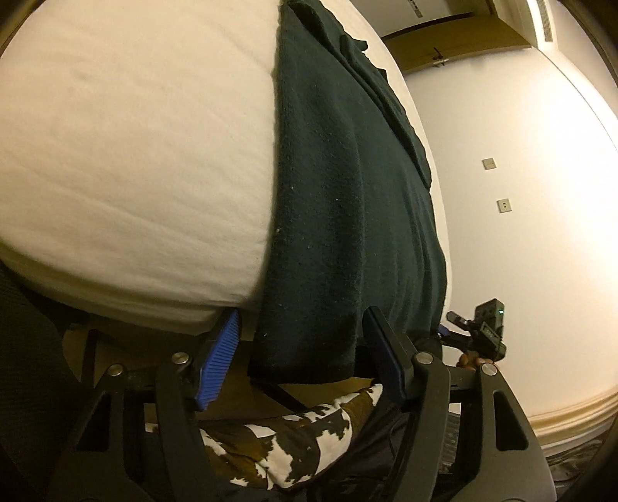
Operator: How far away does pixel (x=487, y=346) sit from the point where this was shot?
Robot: 33.8 cm.
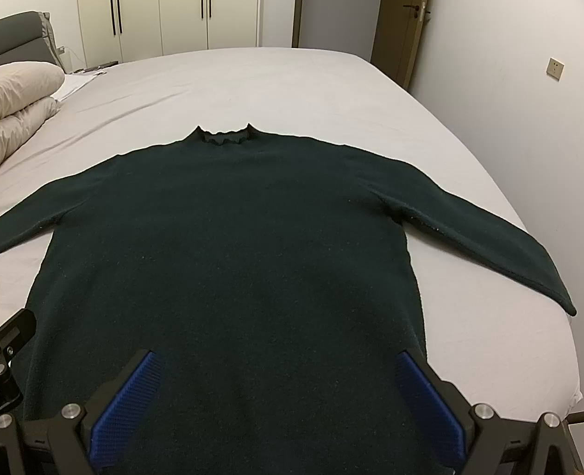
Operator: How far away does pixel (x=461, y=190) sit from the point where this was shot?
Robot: 41.1 cm.
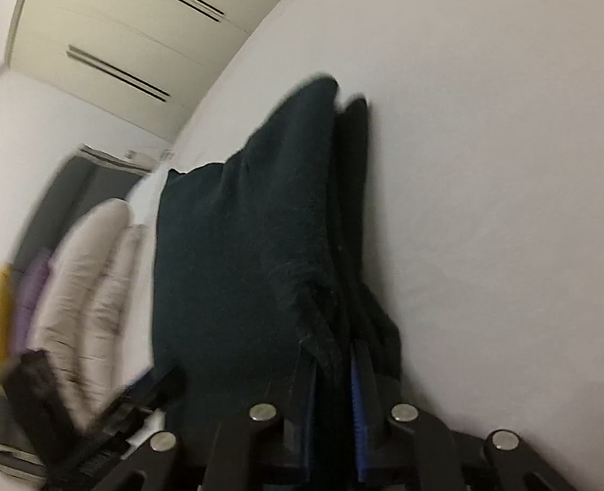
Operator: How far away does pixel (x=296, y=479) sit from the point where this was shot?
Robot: 6.1 cm.
